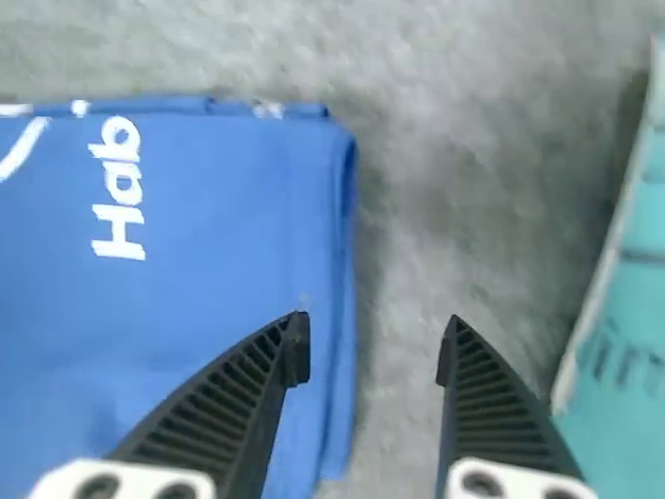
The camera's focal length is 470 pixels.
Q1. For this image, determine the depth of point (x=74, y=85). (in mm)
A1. It's roughly 199 millimeters from the lens.

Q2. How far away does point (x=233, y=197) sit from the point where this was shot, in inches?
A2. Somewhere near 6.8 inches.

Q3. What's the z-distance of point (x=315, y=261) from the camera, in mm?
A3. The depth is 173 millimeters.

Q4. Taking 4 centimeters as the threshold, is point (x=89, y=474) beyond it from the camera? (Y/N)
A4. Y

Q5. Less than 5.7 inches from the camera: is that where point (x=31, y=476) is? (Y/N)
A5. N

